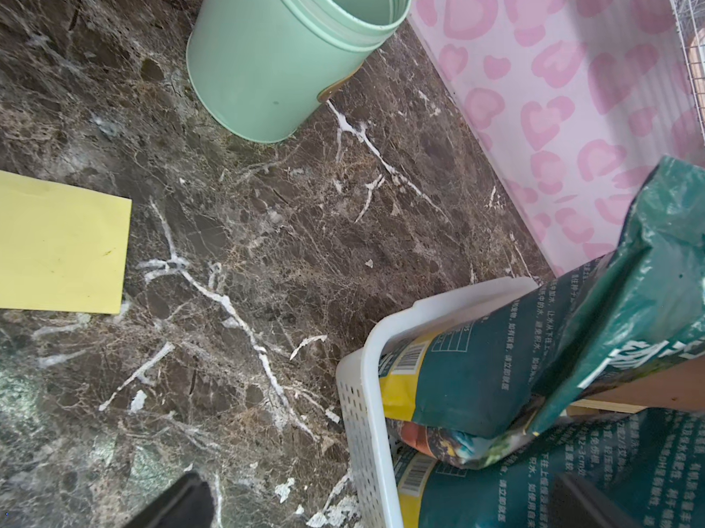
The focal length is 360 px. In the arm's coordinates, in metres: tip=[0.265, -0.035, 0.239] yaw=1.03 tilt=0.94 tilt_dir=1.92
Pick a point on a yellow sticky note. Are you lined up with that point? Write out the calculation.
Yellow sticky note: pixel (39, 239)
Where the gripper would land if it went straight down: (178, 414)
Error right in the image ≈ -0.090 m
Error up in the image ≈ 0.105 m
Image right, in the arm's axes = (cos(yaw), sin(yaw)) = (cos(1.03), sin(1.03)) = (0.515, 0.857)
Image up, in the arm's axes = (-sin(yaw), cos(yaw)) = (-0.857, 0.515)
Move = error right × image right + error up × image up = -0.090 × (0.515, 0.857) + 0.105 × (-0.857, 0.515) = (-0.136, -0.023) m
Target = tip + move = (0.265, -0.035) + (-0.136, -0.023) = (0.129, -0.058) m
Distance to move = √((-0.136)² + (-0.023)²) = 0.138 m
Lined up (within 0.02 m)? 0.138 ≥ 0.02, so no
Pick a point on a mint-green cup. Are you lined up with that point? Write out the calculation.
Mint-green cup: pixel (288, 52)
Where the gripper would land if it went straight down: (178, 414)
Error right in the image ≈ 0.016 m
Error up in the image ≈ 0.214 m
Image right, in the arm's axes = (cos(yaw), sin(yaw)) = (cos(1.03), sin(1.03)) = (0.515, 0.857)
Image up, in the arm's axes = (-sin(yaw), cos(yaw)) = (-0.857, 0.515)
Move = error right × image right + error up × image up = 0.016 × (0.515, 0.857) + 0.214 × (-0.857, 0.515) = (-0.175, 0.124) m
Target = tip + move = (0.265, -0.035) + (-0.175, 0.124) = (0.090, 0.089) m
Distance to move = √((-0.175)² + 0.124²) = 0.214 m
Lined up (within 0.02 m)? 0.214 ≥ 0.02, so no
